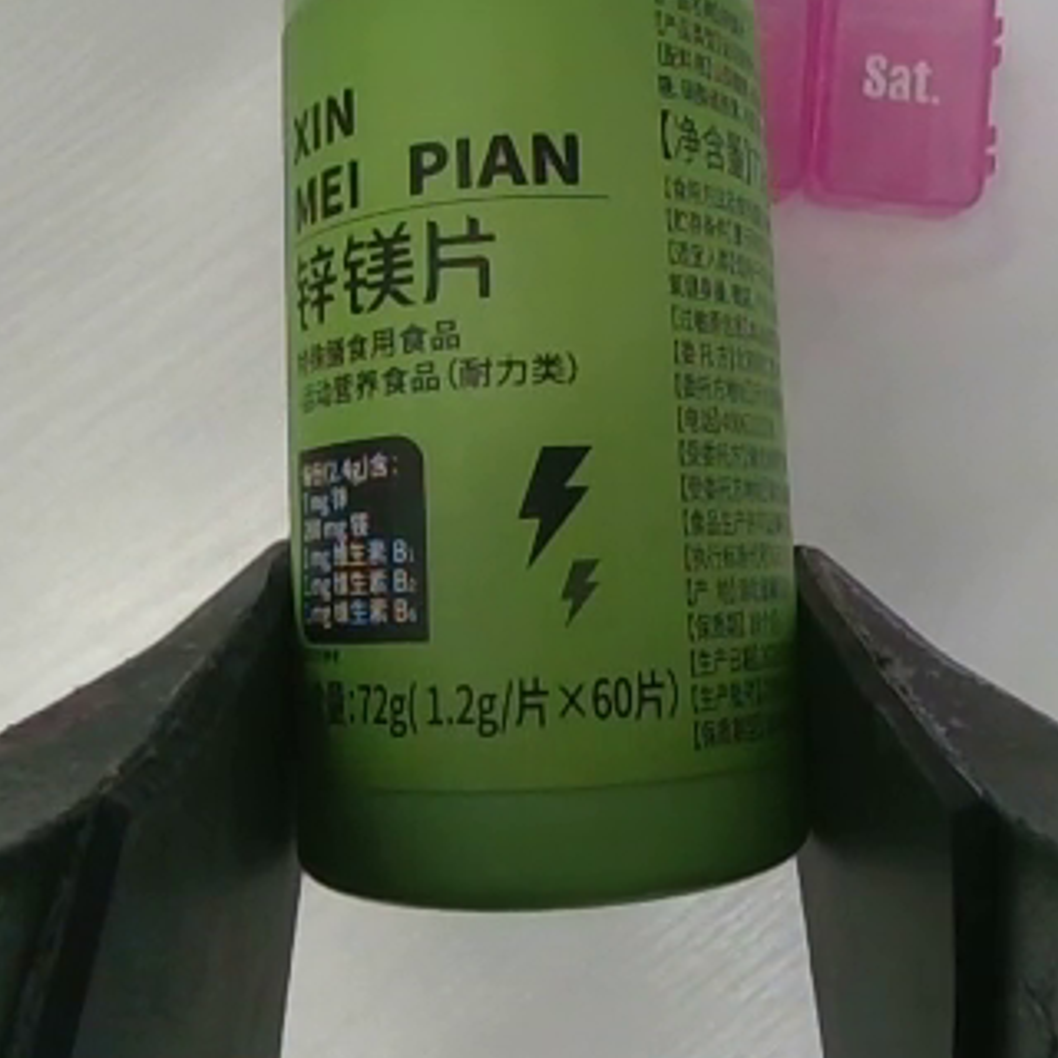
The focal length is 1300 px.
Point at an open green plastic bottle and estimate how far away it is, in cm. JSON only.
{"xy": [530, 328], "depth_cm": 10.8}
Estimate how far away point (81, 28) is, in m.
0.23
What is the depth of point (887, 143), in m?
0.20
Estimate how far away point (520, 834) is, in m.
0.10
